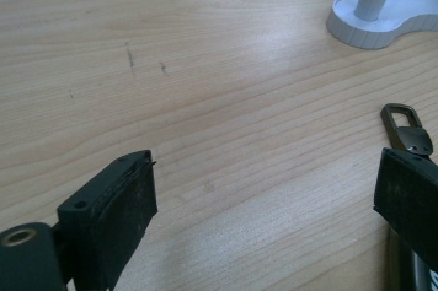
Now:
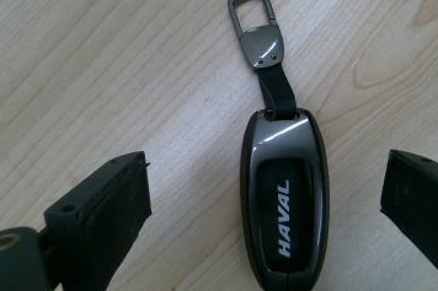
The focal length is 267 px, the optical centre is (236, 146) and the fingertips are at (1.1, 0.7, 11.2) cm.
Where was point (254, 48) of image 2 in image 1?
[408, 138]
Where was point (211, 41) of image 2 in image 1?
[364, 126]
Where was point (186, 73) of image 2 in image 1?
[340, 140]
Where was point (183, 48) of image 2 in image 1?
[341, 124]
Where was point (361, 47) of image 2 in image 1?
out of view
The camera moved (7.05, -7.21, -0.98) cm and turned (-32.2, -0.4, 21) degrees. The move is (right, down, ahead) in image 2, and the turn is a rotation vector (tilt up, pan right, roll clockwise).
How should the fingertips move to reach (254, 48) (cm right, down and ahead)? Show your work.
Match in image 1: (408, 138)
Lens distortion: small
With the camera's turn undone = (408, 138) rotated by (32.2, 0.4, -21) degrees = (411, -121)
Parallax in y = -121 - 48 = -169 px
Pixels from centre = -121 - 146 = -267 px
Depth = (focal length * move down - pixels from centre * move ahead) / parallax = (267 * (-7.21) - (-267) * (-0.98)) / (-169) = (-1925.07 - 261.66) / (-169) = -2186.73 / (-169) = 12.9 cm
Right of the camera = (x - centre x) * depth / focal length = (254 - 236) * 12.9 / 267 = 0.9 cm
Down from the camera = (y - centre y) * depth / focal length = (48 - 146) * 12.9 / 267 = -4.7 cm
Offset = (right, down, depth) - fingertips = (0.9, -4.7, 12.9) - (1.1, 0.7, 11.2) = (-0.2, -5.4, 1.7) cm
Would the fingertips close on that exact spot? no
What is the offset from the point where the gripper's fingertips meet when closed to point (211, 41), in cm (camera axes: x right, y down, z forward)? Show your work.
Match in image 1: (364, 126)
Lens distortion: small
With the camera's turn undone = (364, 126) rotated by (32.2, 0.4, -21) degrees = (352, -115)
Parallax in y = -115 - 41 = -156 px
Pixels from centre = -115 - 146 = -261 px
Depth = (focal length * move down - pixels from centre * move ahead) / parallax = (267 * (-7.21) - (-261) * (-0.98)) / (-156) = (-1925.07 - 255.78) / (-156) = -2180.85 / (-156) = 14.0 cm
Right of the camera = (x - centre x) * depth / focal length = (211 - 236) * 14.0 / 267 = -1.3 cm
Down from the camera = (y - centre y) * depth / focal length = (41 - 146) * 14.0 / 267 = -5.5 cm
Offset = (right, down, depth) - fingertips = (-1.3, -5.5, 14.0) - (1.1, 0.7, 11.2) = (-2.4, -6.2, 2.8) cm
Would the fingertips close on that exact spot? no
